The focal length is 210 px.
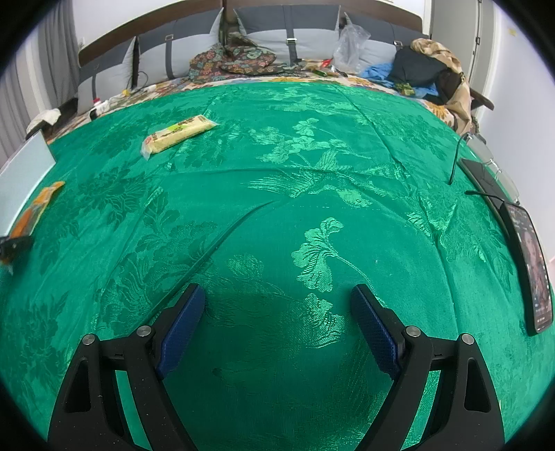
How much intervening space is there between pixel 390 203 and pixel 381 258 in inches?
2.26

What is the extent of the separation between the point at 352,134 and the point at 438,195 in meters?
0.130

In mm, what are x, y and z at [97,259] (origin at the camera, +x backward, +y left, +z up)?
(-134, 149, -25)

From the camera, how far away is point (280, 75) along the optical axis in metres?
0.725

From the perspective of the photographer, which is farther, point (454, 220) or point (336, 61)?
point (336, 61)

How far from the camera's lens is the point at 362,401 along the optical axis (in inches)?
3.12

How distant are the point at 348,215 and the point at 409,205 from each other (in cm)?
6.5

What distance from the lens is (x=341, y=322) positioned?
10.9 cm

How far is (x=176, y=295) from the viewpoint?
0.119m

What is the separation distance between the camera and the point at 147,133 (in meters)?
0.273

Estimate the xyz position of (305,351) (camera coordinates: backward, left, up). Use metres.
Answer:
(-0.100, -0.017, -0.065)

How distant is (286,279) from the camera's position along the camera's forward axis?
0.126 m

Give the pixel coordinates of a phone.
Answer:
[534, 267]

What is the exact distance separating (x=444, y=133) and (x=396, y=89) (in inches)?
26.13

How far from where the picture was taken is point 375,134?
242mm

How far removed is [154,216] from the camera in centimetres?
16.0

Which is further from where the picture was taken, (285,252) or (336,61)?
(336,61)

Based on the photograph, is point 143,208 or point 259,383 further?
point 143,208
